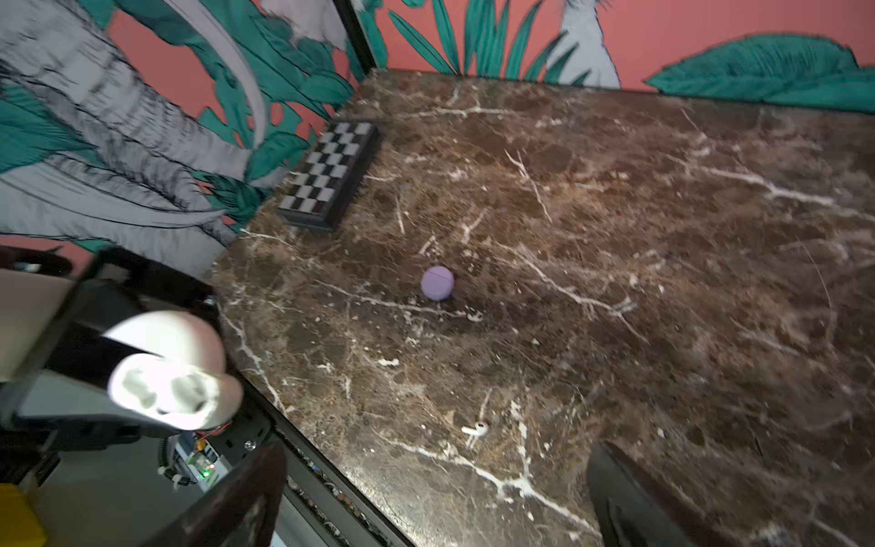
(1) The distance from the gripper fingertips to the loose white earbud at (474,430) is what? (Unit: millimetres) A rough figure will do. Just the number.
Solution: 297
